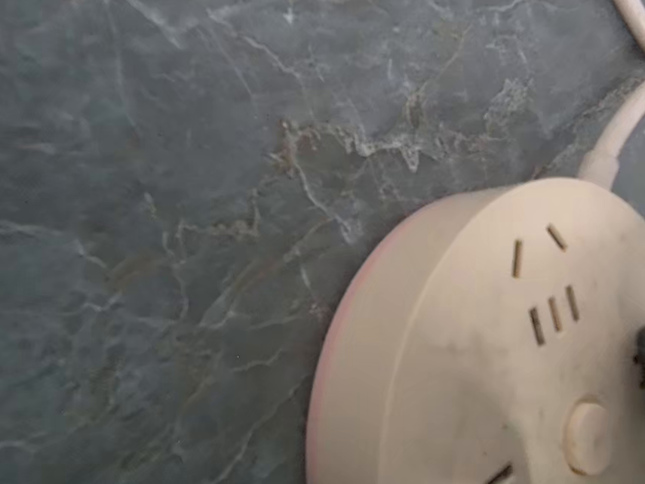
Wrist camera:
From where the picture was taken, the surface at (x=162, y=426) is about 3.8 in away.
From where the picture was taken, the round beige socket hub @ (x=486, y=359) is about 3.7 in away.
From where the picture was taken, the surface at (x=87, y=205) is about 3.7 in away.
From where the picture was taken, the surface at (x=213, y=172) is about 4.1 in away.
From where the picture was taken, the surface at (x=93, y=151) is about 3.8 in away.
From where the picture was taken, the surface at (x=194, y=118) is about 4.1 in away.
